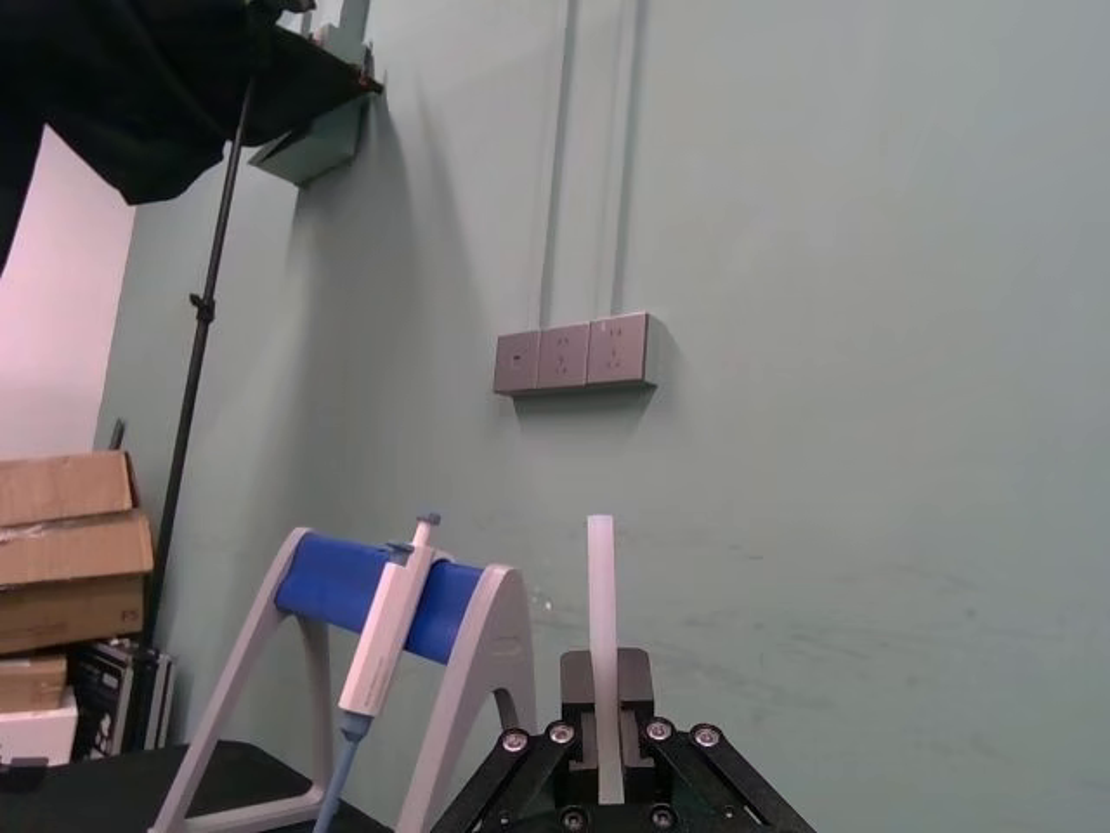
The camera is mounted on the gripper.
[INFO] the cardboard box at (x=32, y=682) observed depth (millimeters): 1484
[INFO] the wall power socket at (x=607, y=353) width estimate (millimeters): 89
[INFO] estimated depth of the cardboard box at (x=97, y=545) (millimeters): 1631
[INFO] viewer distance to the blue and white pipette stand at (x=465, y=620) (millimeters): 458
